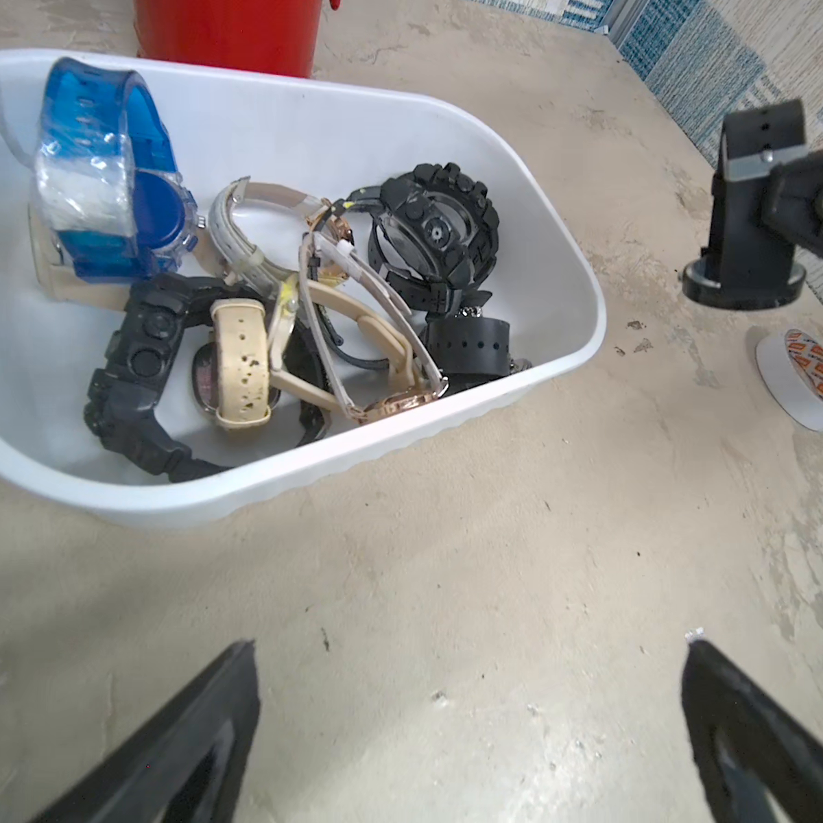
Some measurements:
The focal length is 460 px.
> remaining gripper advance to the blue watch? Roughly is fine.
8 centimeters
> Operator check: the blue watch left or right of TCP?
left
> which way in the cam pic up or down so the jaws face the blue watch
up
